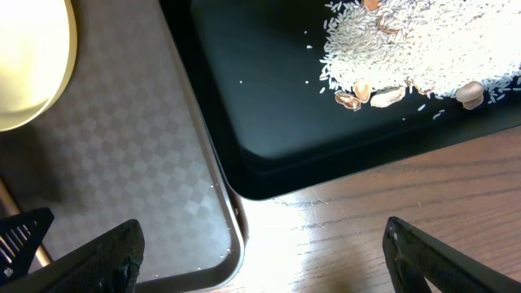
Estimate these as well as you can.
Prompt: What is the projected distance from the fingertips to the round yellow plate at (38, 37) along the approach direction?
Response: Still 184 millimeters.

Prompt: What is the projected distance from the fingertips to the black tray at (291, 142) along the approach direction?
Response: Still 144 millimeters.

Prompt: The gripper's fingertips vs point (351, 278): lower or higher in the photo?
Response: In the photo, the gripper's fingertips appear higher than point (351, 278).

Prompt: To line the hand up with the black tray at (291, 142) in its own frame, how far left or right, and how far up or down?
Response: To line the gripper up with the black tray at (291, 142) in its own frame, it should move 29 millimeters right and 24 millimeters down.

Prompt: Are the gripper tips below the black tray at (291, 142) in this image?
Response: Yes.

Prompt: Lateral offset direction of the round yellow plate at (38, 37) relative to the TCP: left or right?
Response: That's left.

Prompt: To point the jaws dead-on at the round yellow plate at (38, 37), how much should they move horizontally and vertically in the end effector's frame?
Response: Move the gripper 201 millimeters left and 61 millimeters up.

